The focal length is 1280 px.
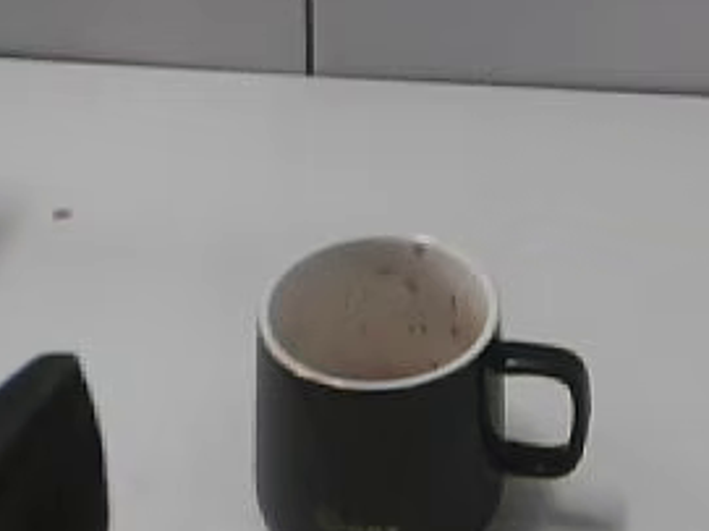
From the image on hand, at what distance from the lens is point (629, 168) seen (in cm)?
63.4

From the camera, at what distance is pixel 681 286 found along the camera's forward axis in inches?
22.11

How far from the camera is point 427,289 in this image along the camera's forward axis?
462 millimetres

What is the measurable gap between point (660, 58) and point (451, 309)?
29.0 centimetres

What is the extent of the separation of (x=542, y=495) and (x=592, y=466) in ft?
0.078

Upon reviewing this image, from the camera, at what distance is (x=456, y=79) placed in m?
0.705

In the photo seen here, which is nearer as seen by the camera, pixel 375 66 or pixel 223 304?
pixel 223 304

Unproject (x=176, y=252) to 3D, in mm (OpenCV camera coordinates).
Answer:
(-79, -6, 588)

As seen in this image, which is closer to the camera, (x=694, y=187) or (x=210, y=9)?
(x=694, y=187)

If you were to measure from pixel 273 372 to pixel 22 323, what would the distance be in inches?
7.04

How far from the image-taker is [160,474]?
0.484 meters

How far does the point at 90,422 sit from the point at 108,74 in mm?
618

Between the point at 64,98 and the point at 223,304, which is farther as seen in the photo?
the point at 64,98

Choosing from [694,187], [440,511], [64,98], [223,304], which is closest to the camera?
[440,511]

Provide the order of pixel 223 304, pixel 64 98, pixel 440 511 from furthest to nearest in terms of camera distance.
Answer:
pixel 64 98 > pixel 223 304 > pixel 440 511

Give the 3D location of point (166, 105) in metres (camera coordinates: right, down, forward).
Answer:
(-0.099, -0.085, 0.687)

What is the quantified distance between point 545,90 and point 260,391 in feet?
1.080

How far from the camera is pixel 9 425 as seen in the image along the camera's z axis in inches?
4.14

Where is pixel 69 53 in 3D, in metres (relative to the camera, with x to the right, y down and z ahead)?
(-0.157, -0.118, 0.727)

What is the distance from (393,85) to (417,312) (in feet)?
0.855

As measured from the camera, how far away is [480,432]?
42.7 centimetres

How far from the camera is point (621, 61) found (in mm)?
687

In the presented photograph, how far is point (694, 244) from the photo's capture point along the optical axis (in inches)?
23.03
